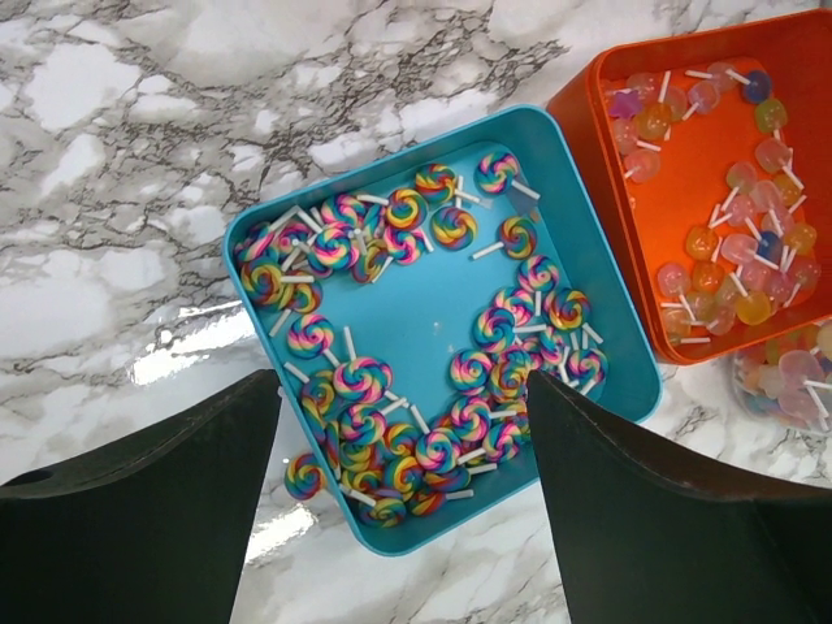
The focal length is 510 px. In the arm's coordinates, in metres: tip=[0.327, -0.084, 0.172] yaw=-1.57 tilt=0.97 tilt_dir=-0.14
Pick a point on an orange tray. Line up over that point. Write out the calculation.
Orange tray: pixel (648, 217)
Where the gripper would land: (357, 370)
Gap right in the picture ≈ 0.195 m
Gap up in the picture ≈ 0.101 m
Picture right, in the arm's axes = (cos(yaw), sin(yaw)) = (cos(-1.57), sin(-1.57)) = (0.001, -1.000)
Picture up, in the arm's axes = (-sin(yaw), cos(yaw)) = (1.000, 0.001)
Move = gap right × picture right + gap up × picture up = 0.195 × (0.001, -1.000) + 0.101 × (1.000, 0.001) = (0.101, -0.195) m
Goal = tip + move = (0.327, -0.084) + (0.101, -0.195) = (0.428, -0.279) m
Distance to move = √(0.101² + (-0.195)²) = 0.220 m
Lined up to begin with (within 0.02 m)? 0.220 ≥ 0.02, so no
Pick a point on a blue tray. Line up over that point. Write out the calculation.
Blue tray: pixel (408, 319)
Where the gripper would land: (357, 370)
Gap right in the picture ≈ 0.031 m
Gap up in the picture ≈ 0.030 m
Picture right, in the arm's axes = (cos(yaw), sin(yaw)) = (cos(-1.57), sin(-1.57)) = (0.001, -1.000)
Picture up, in the arm's axes = (-sin(yaw), cos(yaw)) = (1.000, 0.001)
Move = gap right × picture right + gap up × picture up = 0.031 × (0.001, -1.000) + 0.030 × (1.000, 0.001) = (0.030, -0.031) m
Goal = tip + move = (0.327, -0.084) + (0.030, -0.031) = (0.357, -0.115) m
Distance to move = √(0.030² + (-0.031)²) = 0.043 m
Lined up to begin with (within 0.02 m)? 0.043 ≥ 0.02, so no
